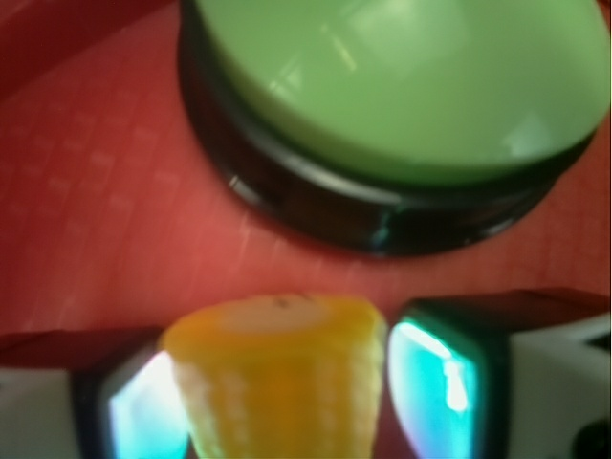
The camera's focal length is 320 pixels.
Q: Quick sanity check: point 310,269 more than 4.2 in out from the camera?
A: No
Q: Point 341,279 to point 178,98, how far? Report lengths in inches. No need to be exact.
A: It's about 2 in.
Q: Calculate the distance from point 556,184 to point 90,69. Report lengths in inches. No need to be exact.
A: 5 in
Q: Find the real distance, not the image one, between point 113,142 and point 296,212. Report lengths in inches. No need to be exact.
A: I get 2 in.
